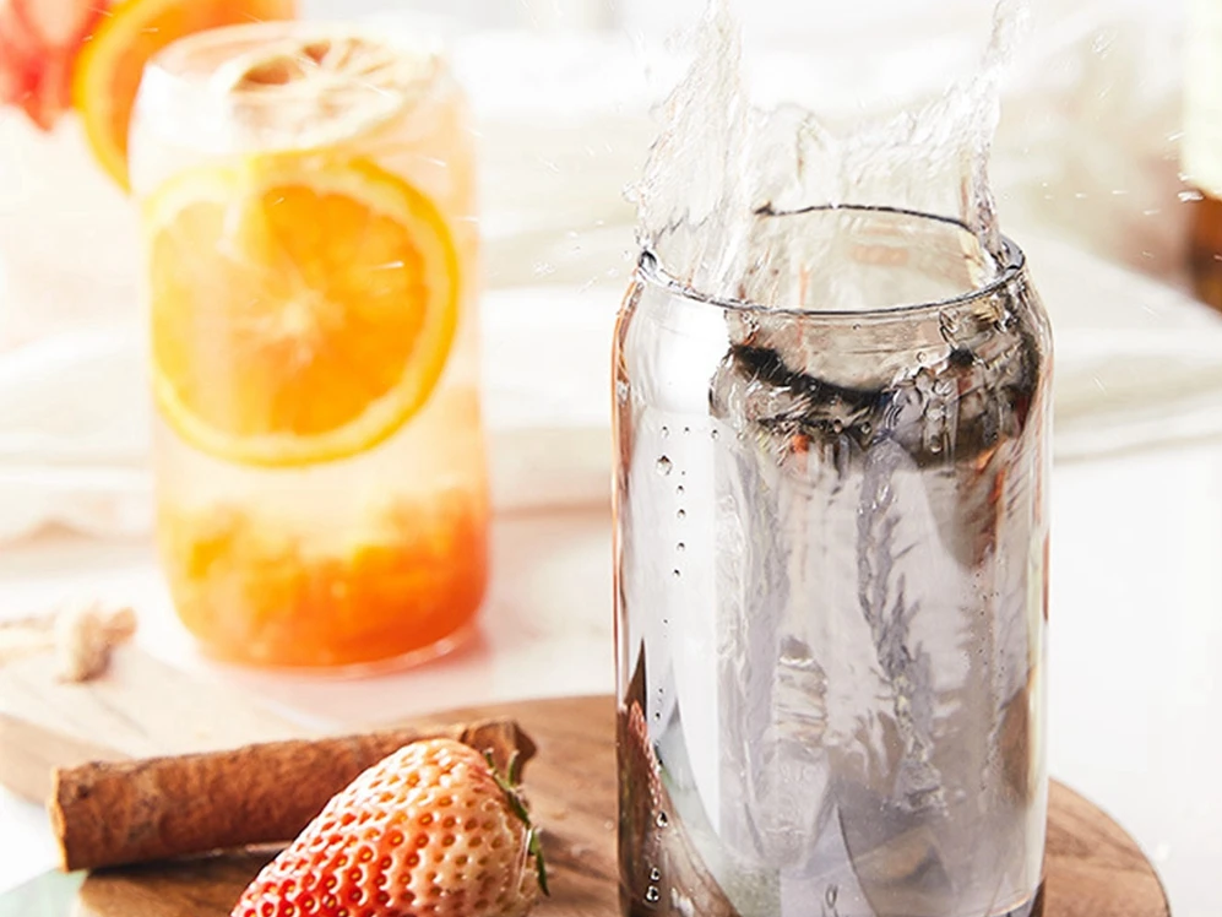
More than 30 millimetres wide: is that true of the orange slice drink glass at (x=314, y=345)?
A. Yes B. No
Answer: A
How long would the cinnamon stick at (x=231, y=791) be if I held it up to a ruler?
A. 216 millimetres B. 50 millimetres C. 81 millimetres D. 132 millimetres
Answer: C
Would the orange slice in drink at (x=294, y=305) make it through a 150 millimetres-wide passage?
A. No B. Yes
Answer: B
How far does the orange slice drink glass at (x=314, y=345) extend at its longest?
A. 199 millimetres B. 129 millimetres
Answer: B
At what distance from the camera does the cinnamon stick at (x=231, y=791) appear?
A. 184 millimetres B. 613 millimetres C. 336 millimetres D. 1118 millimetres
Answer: B
